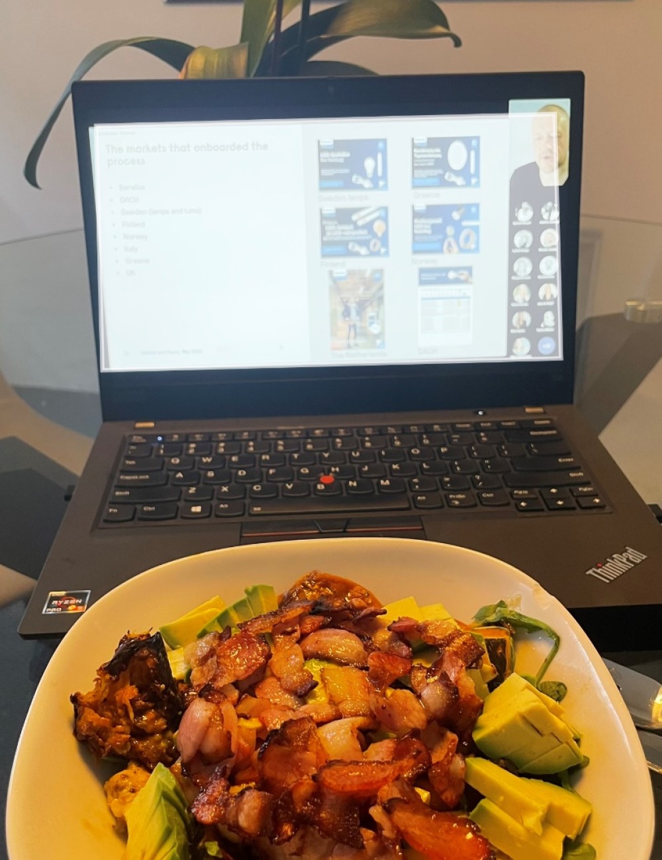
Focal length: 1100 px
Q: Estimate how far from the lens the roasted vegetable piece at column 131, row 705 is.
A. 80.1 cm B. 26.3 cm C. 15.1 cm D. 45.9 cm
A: D. 45.9 cm
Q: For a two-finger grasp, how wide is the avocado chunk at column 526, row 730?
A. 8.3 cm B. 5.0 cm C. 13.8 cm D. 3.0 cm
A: D. 3.0 cm
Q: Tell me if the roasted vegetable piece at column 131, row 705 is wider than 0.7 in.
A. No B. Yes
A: B. Yes
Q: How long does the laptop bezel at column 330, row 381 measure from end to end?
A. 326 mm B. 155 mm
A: A. 326 mm
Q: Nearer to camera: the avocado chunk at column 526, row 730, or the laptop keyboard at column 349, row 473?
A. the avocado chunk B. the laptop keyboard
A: A. the avocado chunk
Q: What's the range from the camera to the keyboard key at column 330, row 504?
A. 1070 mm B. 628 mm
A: B. 628 mm
